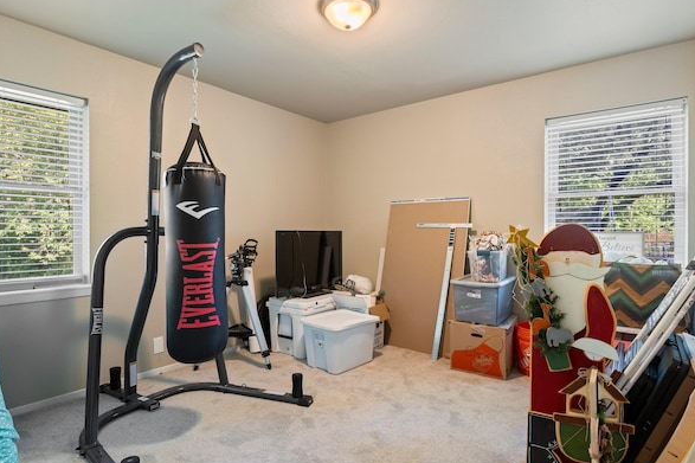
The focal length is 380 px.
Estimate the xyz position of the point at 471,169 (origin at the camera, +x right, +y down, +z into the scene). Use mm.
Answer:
(1251, -619, 3857)

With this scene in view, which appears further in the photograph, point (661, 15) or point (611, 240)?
point (611, 240)

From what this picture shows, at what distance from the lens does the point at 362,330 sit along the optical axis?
3.40 metres

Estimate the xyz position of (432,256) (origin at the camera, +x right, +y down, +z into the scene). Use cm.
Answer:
(88, 26, 391)

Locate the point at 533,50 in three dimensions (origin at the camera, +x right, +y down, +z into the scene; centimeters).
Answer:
(143, -139, 297)

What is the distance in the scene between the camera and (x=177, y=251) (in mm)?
2044

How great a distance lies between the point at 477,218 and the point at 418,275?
82cm

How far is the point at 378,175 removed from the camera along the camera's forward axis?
4.49 meters

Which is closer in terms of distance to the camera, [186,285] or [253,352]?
[186,285]

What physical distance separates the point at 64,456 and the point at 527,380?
322 centimetres

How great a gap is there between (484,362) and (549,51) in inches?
100

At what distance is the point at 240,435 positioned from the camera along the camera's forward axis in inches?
86.3

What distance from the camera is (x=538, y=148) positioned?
3485 millimetres

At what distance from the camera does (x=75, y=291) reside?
2.71m

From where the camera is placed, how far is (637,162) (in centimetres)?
309

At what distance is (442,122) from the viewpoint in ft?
13.2

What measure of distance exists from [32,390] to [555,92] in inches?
185

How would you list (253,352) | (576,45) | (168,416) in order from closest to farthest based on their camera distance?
(168,416), (576,45), (253,352)

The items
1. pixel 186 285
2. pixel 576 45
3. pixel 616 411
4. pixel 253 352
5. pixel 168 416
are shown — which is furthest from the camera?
pixel 253 352

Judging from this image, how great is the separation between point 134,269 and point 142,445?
57.6 inches

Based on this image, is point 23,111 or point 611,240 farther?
point 611,240

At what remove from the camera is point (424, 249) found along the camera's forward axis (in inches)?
157

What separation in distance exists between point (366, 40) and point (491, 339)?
2.55m
